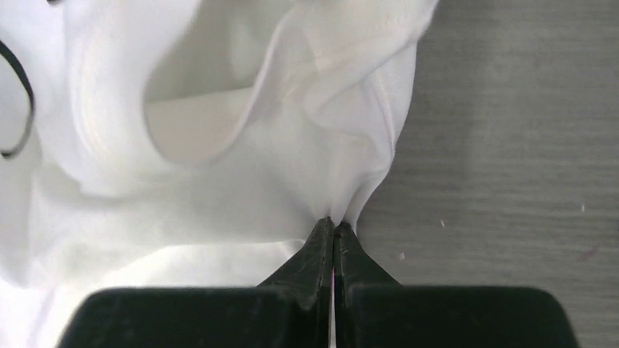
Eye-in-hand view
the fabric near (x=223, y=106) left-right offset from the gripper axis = left 4.4cm
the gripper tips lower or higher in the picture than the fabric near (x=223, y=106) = lower
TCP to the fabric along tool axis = 3.2cm
